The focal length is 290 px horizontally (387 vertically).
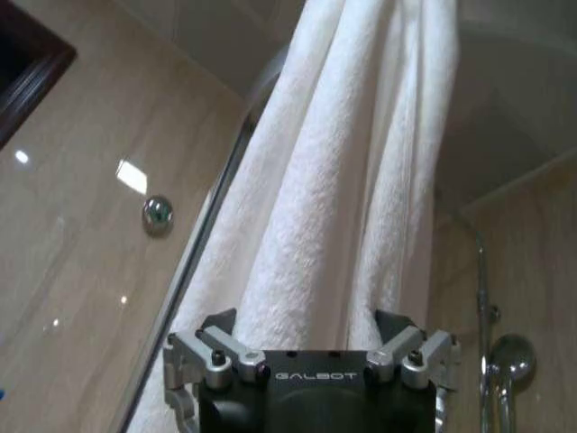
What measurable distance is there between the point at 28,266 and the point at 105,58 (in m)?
0.560

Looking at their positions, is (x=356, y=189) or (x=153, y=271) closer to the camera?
(x=356, y=189)

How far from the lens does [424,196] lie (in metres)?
0.281

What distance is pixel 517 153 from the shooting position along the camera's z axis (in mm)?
919

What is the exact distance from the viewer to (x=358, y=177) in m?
0.256

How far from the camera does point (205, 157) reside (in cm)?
106.4

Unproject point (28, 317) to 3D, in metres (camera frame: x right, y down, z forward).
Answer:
(-0.652, 0.191, 0.725)

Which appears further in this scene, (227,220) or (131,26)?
(131,26)

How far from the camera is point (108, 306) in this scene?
2.643 ft

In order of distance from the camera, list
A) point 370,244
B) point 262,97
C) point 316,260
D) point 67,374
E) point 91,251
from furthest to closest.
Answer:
point 91,251, point 67,374, point 262,97, point 370,244, point 316,260

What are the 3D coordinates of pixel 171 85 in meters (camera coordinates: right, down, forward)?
(-0.440, -0.358, 1.082)

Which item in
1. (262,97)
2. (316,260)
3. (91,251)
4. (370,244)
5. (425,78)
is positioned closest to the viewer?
(316,260)

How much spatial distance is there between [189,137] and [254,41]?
338mm

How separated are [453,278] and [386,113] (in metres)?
0.947

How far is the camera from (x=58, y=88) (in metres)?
0.909

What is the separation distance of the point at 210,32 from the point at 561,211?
117.1cm

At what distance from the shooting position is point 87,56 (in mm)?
975

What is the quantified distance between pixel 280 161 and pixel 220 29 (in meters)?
0.889

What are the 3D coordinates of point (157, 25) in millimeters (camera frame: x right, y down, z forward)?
(-493, -521, 1082)

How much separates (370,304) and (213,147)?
96.7 centimetres

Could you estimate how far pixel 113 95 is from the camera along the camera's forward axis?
3.213ft

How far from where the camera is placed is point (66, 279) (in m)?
0.781

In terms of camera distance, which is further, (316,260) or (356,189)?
(356,189)
